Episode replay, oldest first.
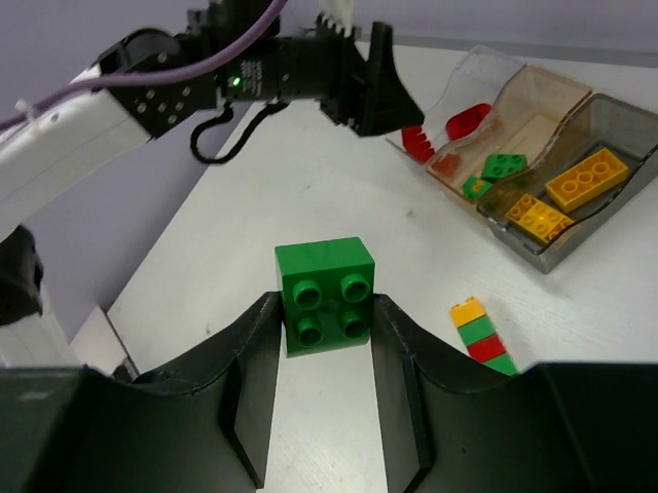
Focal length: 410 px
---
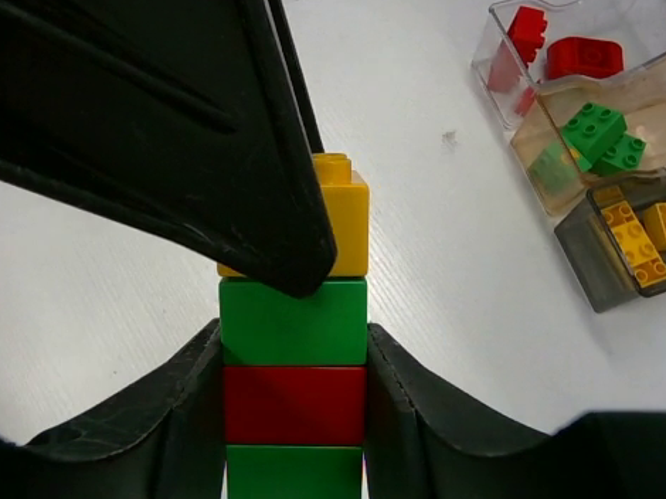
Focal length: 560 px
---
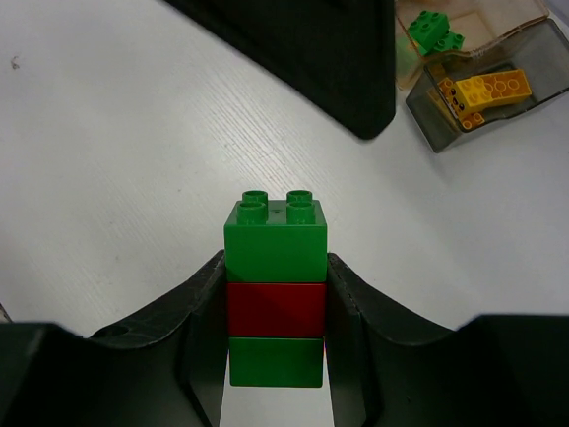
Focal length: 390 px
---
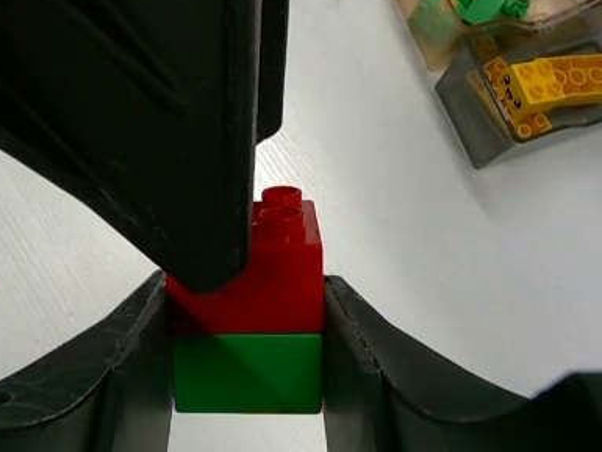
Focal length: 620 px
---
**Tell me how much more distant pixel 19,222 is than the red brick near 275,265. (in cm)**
26.2 cm

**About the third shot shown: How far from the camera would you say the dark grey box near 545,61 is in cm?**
42.7 cm

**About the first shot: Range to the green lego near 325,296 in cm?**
13.5 cm

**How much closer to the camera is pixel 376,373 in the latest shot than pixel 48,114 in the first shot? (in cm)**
22.1 cm

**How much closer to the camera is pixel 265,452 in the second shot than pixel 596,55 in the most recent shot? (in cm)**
34.5 cm

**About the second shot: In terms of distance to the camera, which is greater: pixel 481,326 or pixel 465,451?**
Pixel 481,326

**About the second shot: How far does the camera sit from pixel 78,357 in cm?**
38.5 cm

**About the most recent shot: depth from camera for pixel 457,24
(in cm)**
41.0 cm

